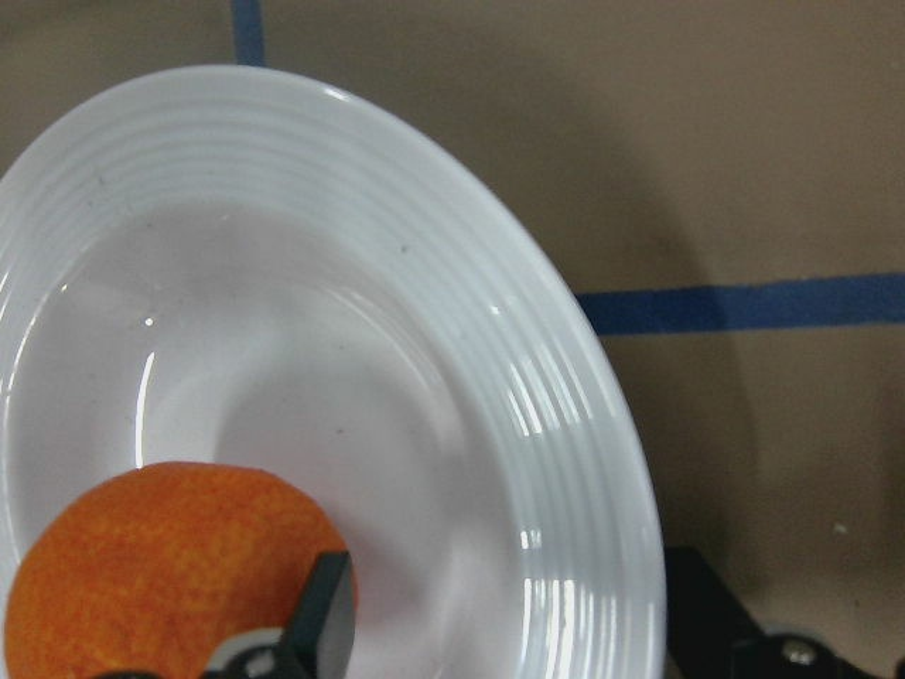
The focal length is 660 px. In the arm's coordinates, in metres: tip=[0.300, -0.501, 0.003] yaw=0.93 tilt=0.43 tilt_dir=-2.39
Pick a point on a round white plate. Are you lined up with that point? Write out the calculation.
Round white plate: pixel (252, 275)
Where the gripper would land: (503, 576)
Offset right in the image ≈ -0.062 m
Offset up in the image ≈ 0.075 m
Image right, in the arm's axes = (cos(yaw), sin(yaw)) = (cos(0.93), sin(0.93)) = (0.598, 0.802)
Image up, in the arm's axes = (-sin(yaw), cos(yaw)) = (-0.802, 0.598)
Move = offset right · image right + offset up · image up = -0.062 · (0.598, 0.802) + 0.075 · (-0.802, 0.598) = (-0.097, -0.005) m
Target = tip + move = (0.300, -0.501) + (-0.097, -0.005) = (0.203, -0.506) m
Length of the move = √((-0.097)² + (-0.005)²) = 0.097 m
Lined up (within 0.02 m)? 0.097 ≥ 0.02, so no
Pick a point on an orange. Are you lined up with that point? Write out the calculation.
Orange: pixel (177, 558)
Where the gripper would land: (503, 576)
Offset right in the image ≈ -0.046 m
Offset up in the image ≈ 0.018 m
Image right, in the arm's axes = (cos(yaw), sin(yaw)) = (cos(0.93), sin(0.93)) = (0.598, 0.802)
Image up, in the arm's axes = (-sin(yaw), cos(yaw)) = (-0.802, 0.598)
Move = offset right · image right + offset up · image up = -0.046 · (0.598, 0.802) + 0.018 · (-0.802, 0.598) = (-0.042, -0.026) m
Target = tip + move = (0.300, -0.501) + (-0.042, -0.026) = (0.258, -0.527) m
Length of the move = √((-0.042)² + (-0.026)²) = 0.049 m
Lined up (within 0.02 m)? 0.049 ≥ 0.02, so no
